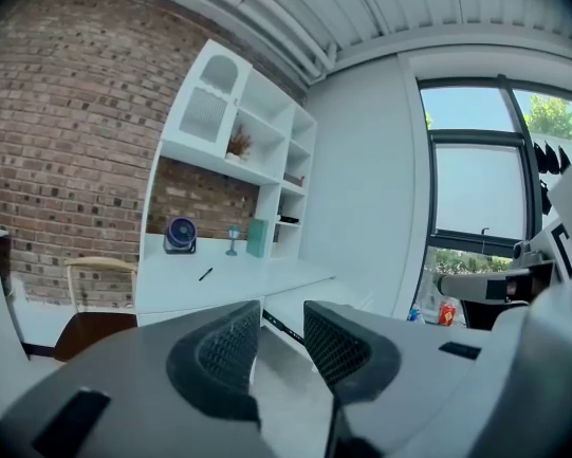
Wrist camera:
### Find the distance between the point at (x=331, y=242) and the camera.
117.1 centimetres

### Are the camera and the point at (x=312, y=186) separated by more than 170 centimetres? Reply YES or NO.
NO

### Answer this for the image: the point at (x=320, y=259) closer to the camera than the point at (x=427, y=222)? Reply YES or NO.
NO

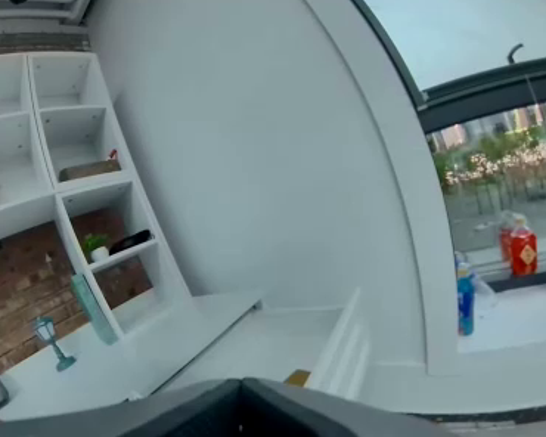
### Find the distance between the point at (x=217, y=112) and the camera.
68.2 centimetres

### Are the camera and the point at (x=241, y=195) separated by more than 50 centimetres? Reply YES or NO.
YES

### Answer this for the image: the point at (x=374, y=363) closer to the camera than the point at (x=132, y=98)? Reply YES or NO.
YES

